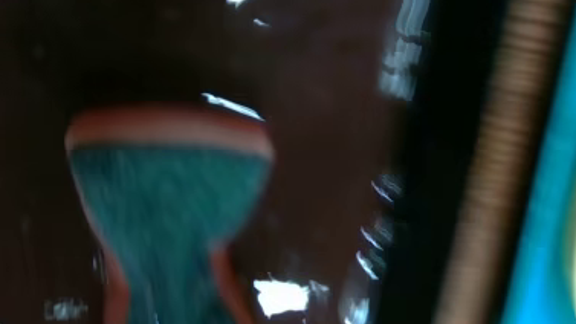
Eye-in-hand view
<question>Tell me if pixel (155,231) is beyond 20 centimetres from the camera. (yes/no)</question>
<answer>no</answer>
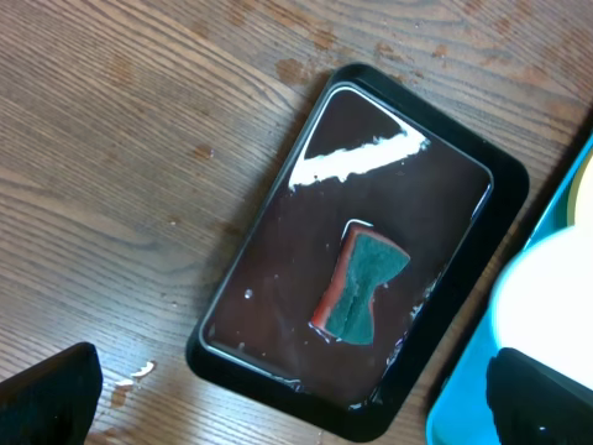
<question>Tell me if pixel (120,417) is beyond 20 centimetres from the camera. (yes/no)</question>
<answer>yes</answer>
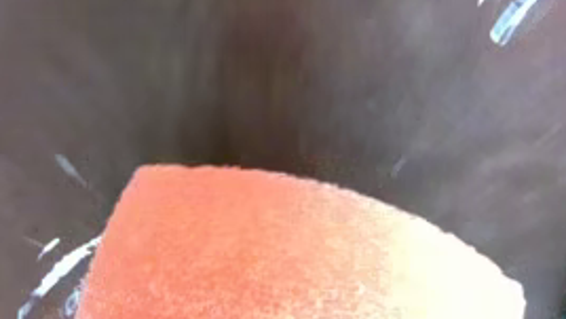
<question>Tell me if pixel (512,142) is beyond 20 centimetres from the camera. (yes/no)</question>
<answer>no</answer>
